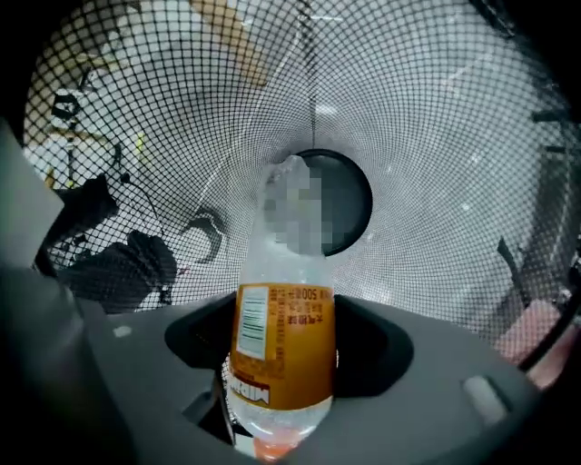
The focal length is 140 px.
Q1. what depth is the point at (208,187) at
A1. 24.6cm

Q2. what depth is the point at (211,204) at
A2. 25.7cm

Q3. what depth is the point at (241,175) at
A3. 23.1cm

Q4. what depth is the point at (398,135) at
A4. 16.3cm

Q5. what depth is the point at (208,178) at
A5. 24.1cm

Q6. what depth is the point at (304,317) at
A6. 6.2cm

